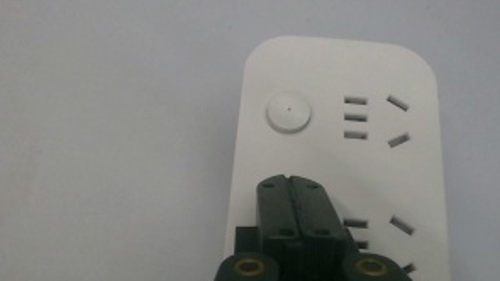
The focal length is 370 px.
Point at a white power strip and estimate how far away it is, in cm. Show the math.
Location: (360, 163)
Edge pixels: (235, 159), (443, 183)
Size in pixels = √((443 − 235)² + (183 − 159)²) = 209 px
Physical size ≈ 6.5 cm
Depth = focal length × physical size / size in pixels = 370 × 6.5 / 209 = 11.5 cm
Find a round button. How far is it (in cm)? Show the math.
Location: (288, 112)
Edge pixels: (266, 113), (311, 113)
Size in pixels = 311 − 266 = 45 px
Physical size ≈ 1.4 cm
Depth = focal length × physical size / size in pixels = 370 × 1.4 / 45 = 11.5 cm
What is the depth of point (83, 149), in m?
0.149
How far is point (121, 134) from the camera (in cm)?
15.1
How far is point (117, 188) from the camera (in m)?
0.144
